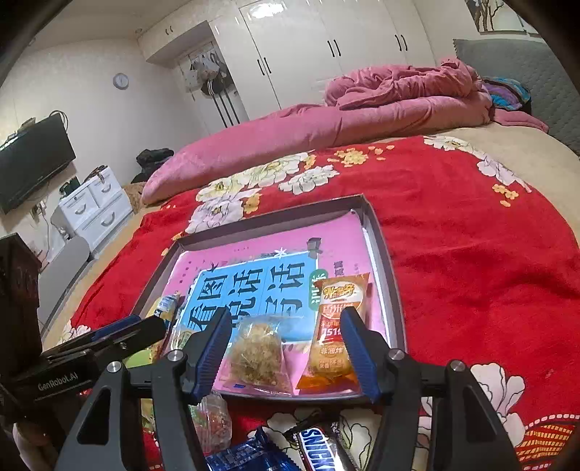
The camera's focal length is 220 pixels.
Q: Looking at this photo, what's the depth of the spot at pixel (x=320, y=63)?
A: 68.2 in
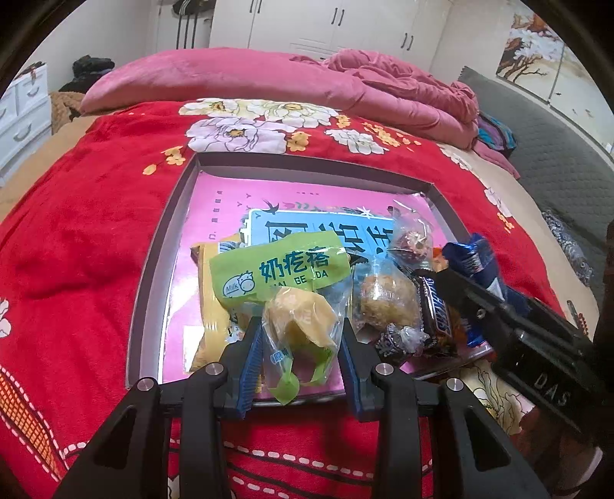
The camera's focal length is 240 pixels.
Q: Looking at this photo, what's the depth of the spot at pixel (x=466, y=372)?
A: 6.1 in
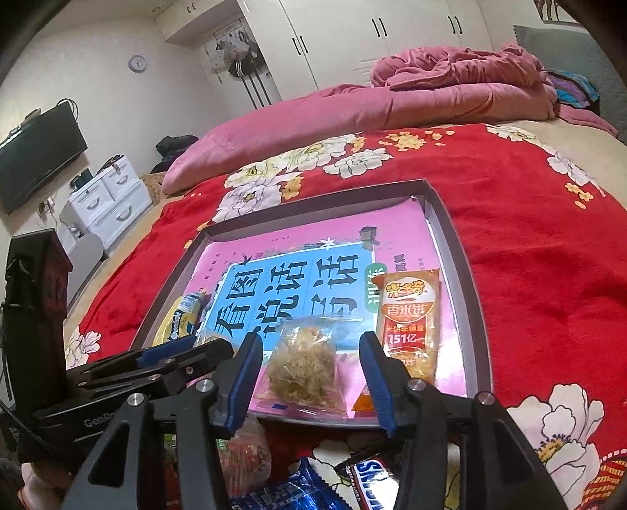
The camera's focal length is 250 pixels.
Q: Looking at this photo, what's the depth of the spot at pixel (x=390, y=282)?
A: 6.3 in
